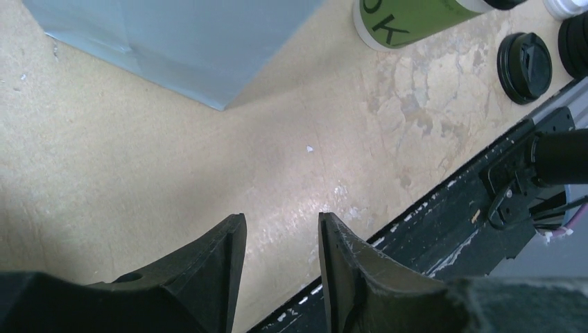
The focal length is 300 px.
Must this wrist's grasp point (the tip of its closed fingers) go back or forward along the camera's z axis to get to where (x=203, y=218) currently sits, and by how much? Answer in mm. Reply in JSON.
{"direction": "forward", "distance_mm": 62}

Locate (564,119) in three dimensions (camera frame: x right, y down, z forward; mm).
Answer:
(354, -66, 393)

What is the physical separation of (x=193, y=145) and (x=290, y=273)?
12.3cm

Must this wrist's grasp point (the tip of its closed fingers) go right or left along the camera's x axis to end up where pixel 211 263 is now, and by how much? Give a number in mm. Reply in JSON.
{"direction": "left", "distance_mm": 18}

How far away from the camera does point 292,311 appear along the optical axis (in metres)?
0.232

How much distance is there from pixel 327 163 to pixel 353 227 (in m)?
0.062

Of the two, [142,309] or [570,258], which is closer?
[142,309]

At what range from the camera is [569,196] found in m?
0.383

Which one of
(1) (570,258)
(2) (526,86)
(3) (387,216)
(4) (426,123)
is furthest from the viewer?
(1) (570,258)

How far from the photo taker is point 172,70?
0.159 m

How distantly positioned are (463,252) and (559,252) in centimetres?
18.4

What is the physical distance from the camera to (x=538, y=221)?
1.202 ft

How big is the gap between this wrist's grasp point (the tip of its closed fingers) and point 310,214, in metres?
0.099

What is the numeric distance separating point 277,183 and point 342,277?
152 millimetres

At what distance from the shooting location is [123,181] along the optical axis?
0.191m

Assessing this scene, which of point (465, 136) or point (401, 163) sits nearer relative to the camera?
point (401, 163)

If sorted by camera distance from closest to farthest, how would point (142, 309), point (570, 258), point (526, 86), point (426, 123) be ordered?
1. point (142, 309)
2. point (426, 123)
3. point (526, 86)
4. point (570, 258)

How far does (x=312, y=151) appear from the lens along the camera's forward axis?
249 mm

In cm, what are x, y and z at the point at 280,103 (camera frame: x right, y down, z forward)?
(-1.4, -5.3, 23.9)

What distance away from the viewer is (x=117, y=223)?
0.189m

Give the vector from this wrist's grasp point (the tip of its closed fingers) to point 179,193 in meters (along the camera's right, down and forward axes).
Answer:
(-0.074, -0.008, 0.056)

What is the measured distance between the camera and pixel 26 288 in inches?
1.27

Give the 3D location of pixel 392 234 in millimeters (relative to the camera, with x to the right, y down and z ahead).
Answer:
(87, 61, 276)

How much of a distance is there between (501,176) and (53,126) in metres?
0.409

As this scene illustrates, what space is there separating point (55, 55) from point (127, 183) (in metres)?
0.087

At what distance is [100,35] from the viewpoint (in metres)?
0.144

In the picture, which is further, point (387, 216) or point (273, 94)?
point (387, 216)
